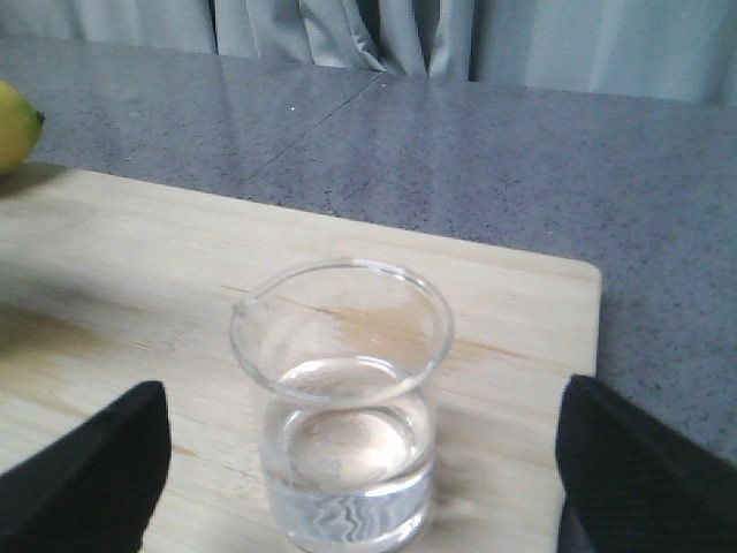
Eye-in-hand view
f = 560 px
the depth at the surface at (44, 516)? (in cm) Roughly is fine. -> 7 cm
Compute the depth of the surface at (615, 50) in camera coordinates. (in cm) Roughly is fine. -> 49 cm
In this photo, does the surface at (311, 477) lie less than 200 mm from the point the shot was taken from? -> Yes
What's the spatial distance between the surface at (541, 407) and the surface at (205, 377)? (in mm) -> 112 mm
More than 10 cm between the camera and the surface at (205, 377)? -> Yes
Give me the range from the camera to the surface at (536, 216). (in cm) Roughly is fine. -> 32 cm
